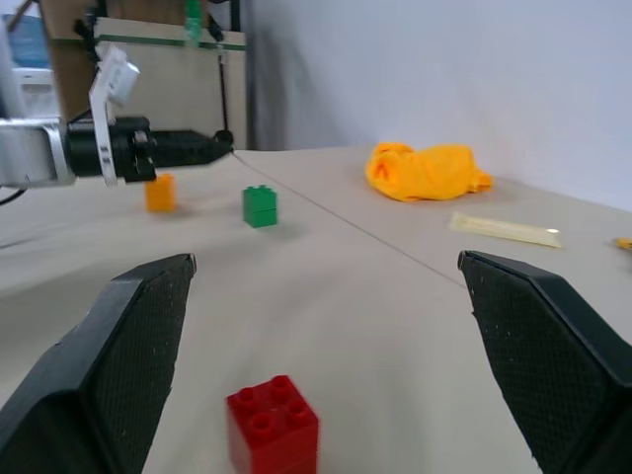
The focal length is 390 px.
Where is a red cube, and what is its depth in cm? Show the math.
Location: (274, 426)
Edges: (228, 424), (319, 424)
Size in pixels = 319 − 228 = 91 px
Actual size ≈ 4.0 cm
Depth = focal length × actual size / size in pixels = 390 × 4.0 / 91 = 17.1 cm
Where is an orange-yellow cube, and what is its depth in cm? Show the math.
Location: (160, 193)
Edges: (144, 193), (175, 193)
Size in pixels = 175 − 144 = 31 px
Actual size ≈ 3.6 cm
Depth = focal length × actual size / size in pixels = 390 × 3.6 / 31 = 45.3 cm
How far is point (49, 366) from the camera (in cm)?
5.8
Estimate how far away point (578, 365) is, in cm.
6.1
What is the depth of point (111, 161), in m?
0.340
